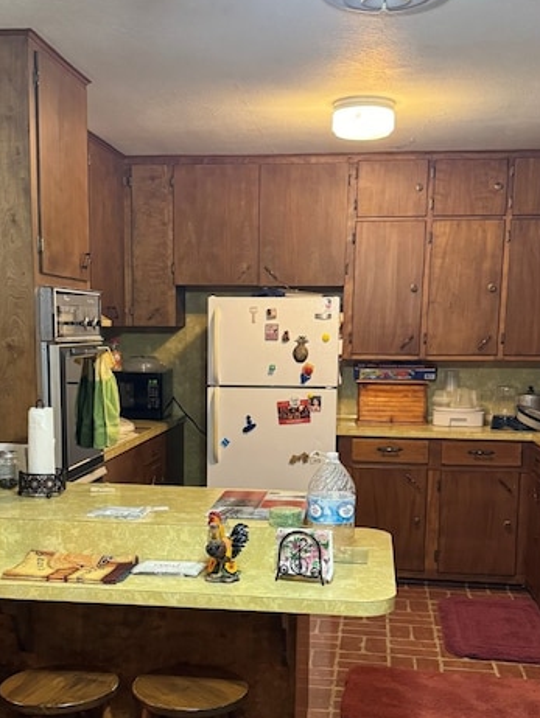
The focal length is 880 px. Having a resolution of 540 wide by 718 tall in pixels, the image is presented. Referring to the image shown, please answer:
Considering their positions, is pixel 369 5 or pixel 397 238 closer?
pixel 369 5

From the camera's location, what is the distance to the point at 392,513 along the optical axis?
511 cm

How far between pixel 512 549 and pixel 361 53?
9.75 ft

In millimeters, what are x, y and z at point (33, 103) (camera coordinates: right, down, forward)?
(-824, -879, 3154)

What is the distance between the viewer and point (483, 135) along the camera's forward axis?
193 inches

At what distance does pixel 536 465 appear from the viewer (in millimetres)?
4879

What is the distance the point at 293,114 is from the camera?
14.3 feet

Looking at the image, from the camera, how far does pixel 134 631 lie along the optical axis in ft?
8.64

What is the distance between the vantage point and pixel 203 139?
4.99 meters

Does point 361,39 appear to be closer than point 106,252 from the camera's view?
Yes

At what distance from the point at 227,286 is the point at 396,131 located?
4.73 feet

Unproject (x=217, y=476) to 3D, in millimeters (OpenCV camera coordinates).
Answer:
(-310, 691, 5102)

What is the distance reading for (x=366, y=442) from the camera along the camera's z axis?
5.14m

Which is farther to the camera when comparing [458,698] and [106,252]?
[106,252]

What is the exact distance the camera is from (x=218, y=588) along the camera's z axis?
2307mm

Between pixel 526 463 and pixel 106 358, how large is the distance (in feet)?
8.70

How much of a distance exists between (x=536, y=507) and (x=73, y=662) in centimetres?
303

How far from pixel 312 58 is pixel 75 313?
129cm

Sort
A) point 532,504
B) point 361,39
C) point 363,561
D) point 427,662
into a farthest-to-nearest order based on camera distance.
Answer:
point 532,504, point 427,662, point 361,39, point 363,561

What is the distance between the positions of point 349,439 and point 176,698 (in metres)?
2.99

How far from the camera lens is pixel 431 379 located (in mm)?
5536

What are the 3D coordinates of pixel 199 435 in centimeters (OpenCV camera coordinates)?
(-47, 52, 589)

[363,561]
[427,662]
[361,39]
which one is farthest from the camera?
[427,662]
